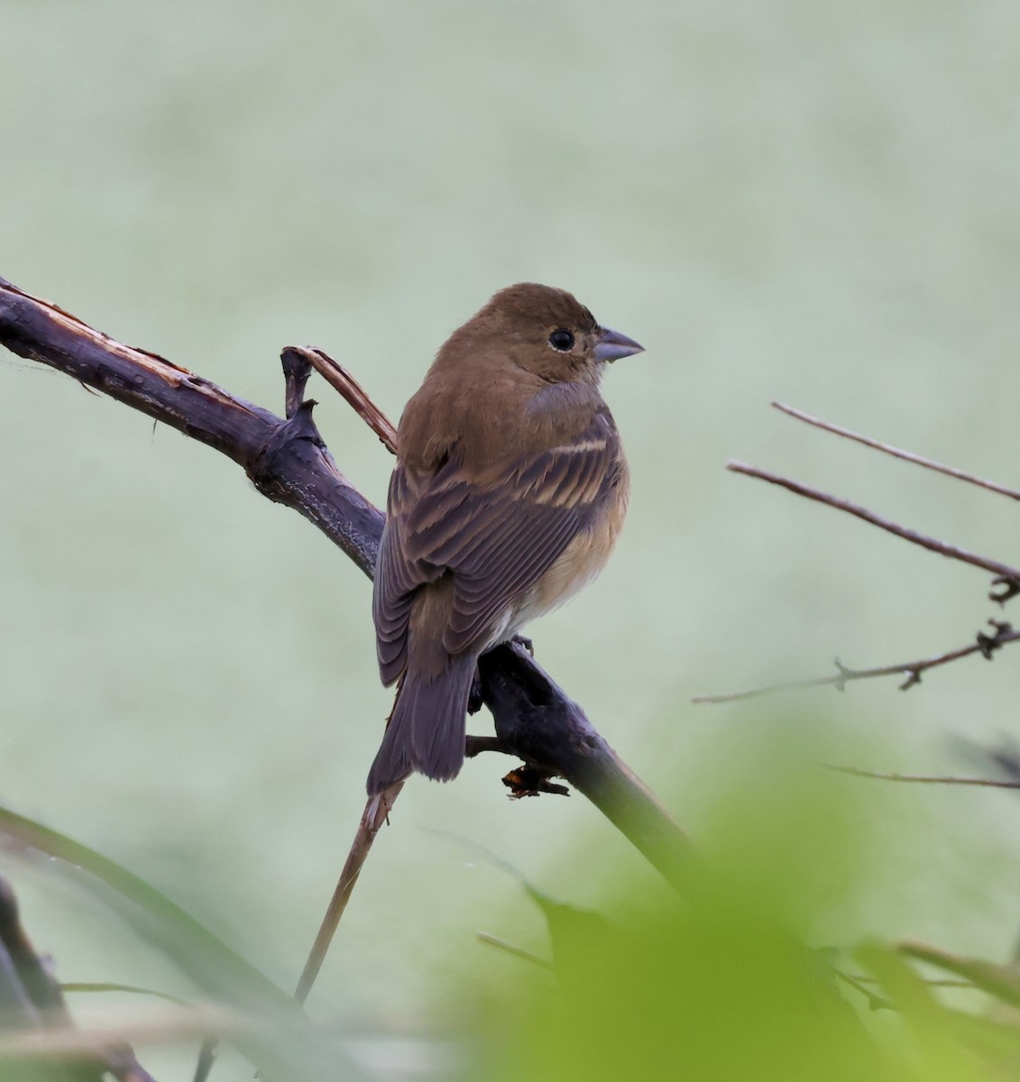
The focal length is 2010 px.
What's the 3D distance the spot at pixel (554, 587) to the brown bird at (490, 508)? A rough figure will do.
around 0.03 m
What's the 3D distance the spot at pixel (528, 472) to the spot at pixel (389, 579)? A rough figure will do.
around 0.05 m
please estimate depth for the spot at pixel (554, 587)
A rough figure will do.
around 0.45 m
